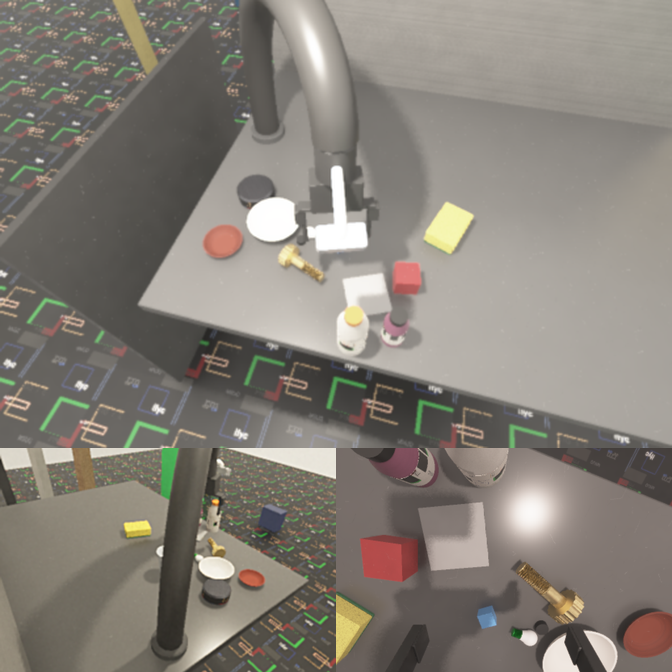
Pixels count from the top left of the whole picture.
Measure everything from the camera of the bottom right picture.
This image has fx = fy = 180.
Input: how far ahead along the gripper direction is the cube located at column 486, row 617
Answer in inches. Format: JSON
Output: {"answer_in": 4.4}
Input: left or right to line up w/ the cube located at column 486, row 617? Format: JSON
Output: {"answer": "left"}
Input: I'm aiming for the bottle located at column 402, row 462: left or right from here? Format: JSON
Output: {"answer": "left"}
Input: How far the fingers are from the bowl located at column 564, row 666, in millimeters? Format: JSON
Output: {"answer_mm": 245}
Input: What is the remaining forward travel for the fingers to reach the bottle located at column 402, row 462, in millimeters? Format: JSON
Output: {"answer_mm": 85}
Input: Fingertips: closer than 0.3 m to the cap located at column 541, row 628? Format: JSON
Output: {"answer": true}
